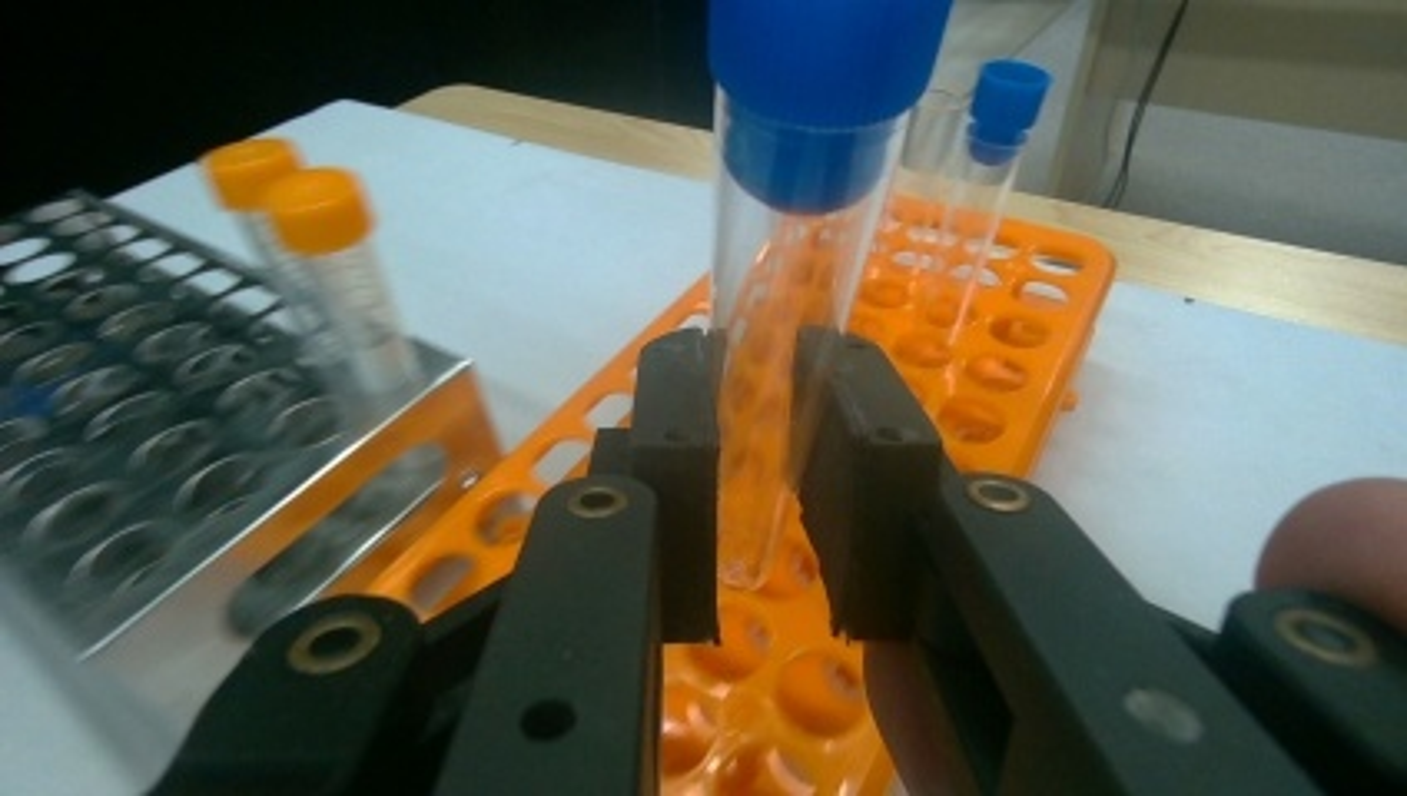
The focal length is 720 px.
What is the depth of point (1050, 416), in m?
0.202
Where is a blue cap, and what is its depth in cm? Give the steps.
Position in the image: (1013, 81)
Opposite edges: (972, 99), (1034, 124)
Size in pixels = √((1034 − 972)² + (124 − 99)²) = 67 px
Real size ≈ 1.5 cm
Distance = focal length × real size / size in pixels = 720 × 1.5 / 67 = 16.1 cm
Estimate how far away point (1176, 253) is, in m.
0.366
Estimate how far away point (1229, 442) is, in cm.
24.6
